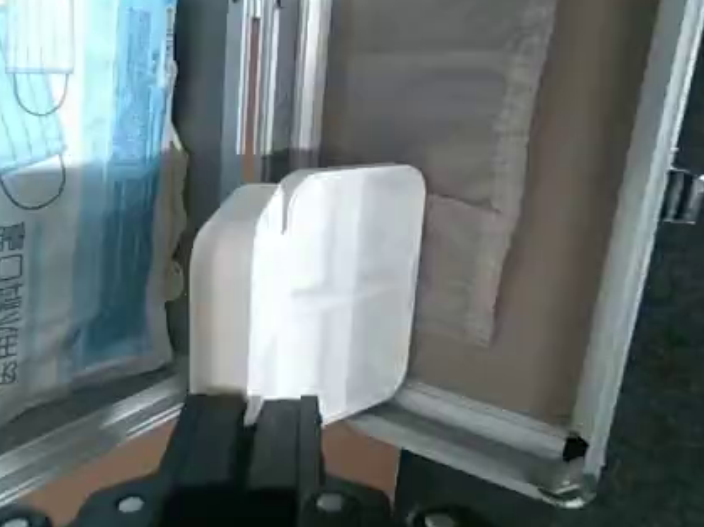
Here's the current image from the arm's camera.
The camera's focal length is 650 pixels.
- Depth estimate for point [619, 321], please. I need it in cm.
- approximately 24 cm
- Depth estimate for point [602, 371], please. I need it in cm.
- approximately 25 cm
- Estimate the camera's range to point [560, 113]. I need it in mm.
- approximately 243 mm
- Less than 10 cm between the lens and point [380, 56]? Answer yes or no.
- no
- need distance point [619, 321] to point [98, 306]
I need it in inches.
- approximately 8 in
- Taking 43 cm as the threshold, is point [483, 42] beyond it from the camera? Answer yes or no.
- no
